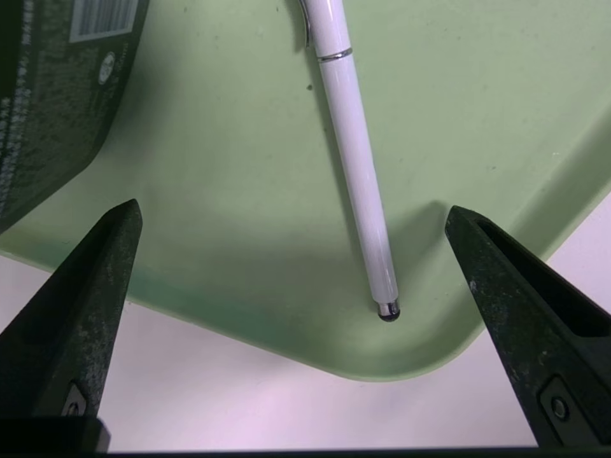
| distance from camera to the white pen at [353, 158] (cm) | 12.1 |
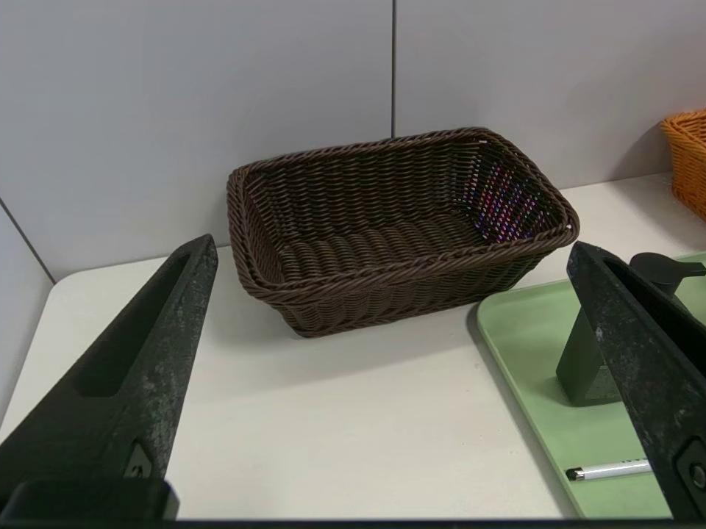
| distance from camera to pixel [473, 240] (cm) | 52.8 |
